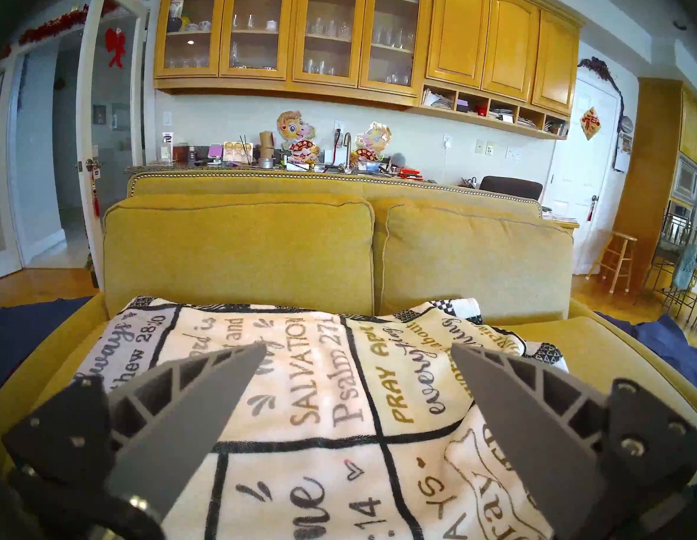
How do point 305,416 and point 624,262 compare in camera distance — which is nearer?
point 305,416

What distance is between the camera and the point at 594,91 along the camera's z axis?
2164 millimetres

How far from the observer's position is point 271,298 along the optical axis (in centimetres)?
60.9

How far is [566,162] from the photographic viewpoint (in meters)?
2.435

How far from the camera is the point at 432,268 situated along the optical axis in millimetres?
694

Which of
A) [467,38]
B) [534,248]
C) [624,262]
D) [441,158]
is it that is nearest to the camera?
[534,248]

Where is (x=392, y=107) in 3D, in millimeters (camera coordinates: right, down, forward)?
(321, -1178, 1974)

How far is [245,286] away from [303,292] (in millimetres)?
123

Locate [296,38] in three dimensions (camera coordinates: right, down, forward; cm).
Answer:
(-31.8, -140.6, 155.4)

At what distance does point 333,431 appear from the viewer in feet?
0.982

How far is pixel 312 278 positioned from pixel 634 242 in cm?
365.6

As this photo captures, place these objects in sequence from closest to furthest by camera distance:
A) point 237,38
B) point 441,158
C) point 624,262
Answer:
1. point 237,38
2. point 441,158
3. point 624,262

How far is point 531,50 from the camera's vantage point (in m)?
1.734

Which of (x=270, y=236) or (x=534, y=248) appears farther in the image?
(x=534, y=248)

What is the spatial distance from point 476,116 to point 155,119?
7.563 ft

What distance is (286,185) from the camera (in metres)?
0.815

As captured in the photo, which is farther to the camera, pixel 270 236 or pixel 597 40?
pixel 597 40

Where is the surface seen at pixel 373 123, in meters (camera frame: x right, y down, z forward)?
(0.187, -1.120, 2.112)

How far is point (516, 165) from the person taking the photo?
7.845ft

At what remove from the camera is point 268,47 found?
5.233ft

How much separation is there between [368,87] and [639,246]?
3210 mm

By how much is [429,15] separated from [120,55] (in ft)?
6.596

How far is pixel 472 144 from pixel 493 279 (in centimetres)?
202.7
